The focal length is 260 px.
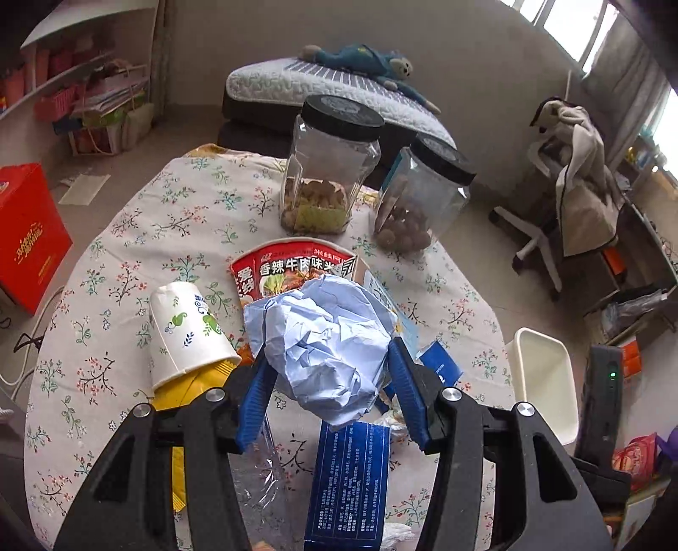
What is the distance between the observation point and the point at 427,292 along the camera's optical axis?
1.143 ft

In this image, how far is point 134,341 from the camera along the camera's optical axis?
199 mm

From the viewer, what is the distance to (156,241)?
0.868ft

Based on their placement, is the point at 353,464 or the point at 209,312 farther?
the point at 209,312

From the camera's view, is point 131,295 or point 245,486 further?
point 131,295

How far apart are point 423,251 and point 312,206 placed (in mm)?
191

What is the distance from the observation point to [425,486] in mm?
195

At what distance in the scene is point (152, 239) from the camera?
0.865 feet

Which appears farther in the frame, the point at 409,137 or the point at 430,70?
the point at 430,70

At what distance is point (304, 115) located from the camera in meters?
0.23

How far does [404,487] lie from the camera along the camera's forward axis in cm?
19.1

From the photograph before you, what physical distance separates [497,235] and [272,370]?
4.330 ft

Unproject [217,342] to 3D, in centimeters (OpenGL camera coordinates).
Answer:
(-8.9, -4.7, -18.2)

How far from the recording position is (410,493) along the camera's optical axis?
0.19 meters

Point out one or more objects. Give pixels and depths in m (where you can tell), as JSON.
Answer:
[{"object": "red box", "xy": [30, 237]}, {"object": "paper cup", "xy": [187, 331], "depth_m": 0.174}, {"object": "crumpled light-blue paper ball", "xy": [322, 339], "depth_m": 0.106}, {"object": "red noodle bowl", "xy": [293, 271], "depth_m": 0.241}]

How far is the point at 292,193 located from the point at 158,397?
0.26m

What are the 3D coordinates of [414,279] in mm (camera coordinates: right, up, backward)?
(111, 2, -349)

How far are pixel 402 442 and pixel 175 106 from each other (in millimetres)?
1437
